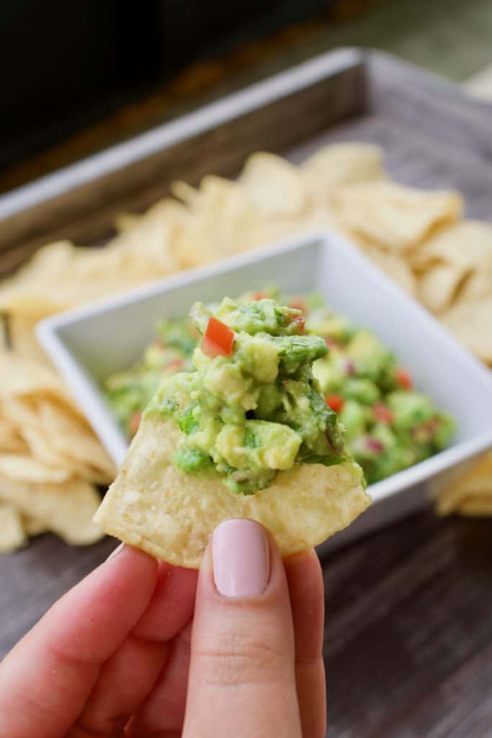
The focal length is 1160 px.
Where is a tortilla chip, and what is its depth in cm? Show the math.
Position in the image: (207, 503)
Edges: (105, 496), (367, 505)
Size in the image = √((367 - 105)² + (505 - 496)²) = 262 px
Actual size ≈ 5.4 cm
Depth = focal length × actual size / size in the image = 1160 × 5.4 / 262 = 23.9 cm
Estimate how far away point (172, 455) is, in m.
0.242
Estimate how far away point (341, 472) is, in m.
0.239
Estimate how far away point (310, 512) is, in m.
0.238
